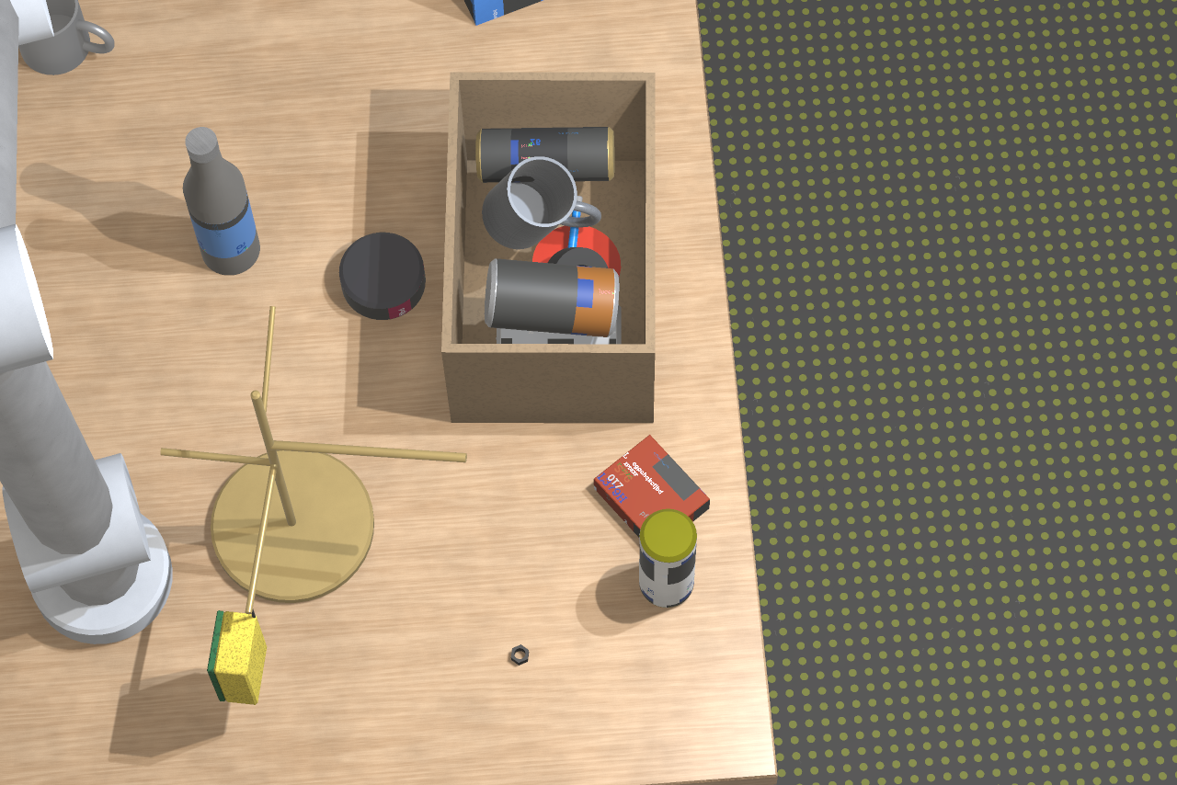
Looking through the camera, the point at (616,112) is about 2.97m away.
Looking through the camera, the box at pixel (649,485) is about 2.89m away.
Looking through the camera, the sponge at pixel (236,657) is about 2.70m away.
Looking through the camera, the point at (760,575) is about 3.61m away.
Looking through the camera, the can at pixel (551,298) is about 2.82m away.
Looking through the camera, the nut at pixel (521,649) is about 2.85m away.
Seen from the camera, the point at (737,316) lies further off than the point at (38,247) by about 0.72m.
